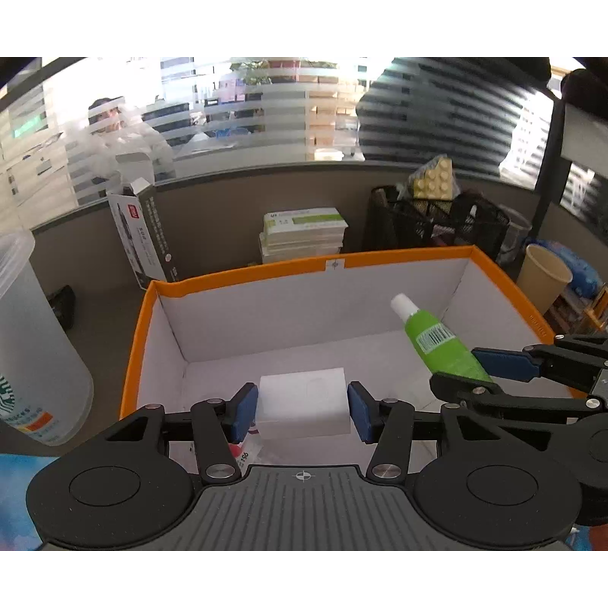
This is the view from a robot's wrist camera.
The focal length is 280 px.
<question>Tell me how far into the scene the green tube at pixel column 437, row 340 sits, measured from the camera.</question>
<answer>0.182 m</answer>
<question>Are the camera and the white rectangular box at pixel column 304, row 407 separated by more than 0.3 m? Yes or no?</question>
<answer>no</answer>
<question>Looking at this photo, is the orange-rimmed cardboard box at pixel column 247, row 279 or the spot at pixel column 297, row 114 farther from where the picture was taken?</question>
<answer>the spot at pixel column 297, row 114</answer>
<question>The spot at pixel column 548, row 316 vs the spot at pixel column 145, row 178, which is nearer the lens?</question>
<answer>the spot at pixel column 145, row 178</answer>
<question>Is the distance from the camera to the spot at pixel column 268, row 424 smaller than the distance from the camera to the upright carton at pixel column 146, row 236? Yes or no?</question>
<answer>yes</answer>
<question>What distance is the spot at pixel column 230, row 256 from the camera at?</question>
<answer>0.370 m</answer>
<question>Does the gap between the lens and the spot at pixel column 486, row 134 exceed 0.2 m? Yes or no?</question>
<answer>yes</answer>
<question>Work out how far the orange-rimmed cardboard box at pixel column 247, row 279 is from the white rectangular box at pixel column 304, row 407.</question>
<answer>0.109 m</answer>
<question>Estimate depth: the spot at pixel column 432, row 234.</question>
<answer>0.280 m</answer>
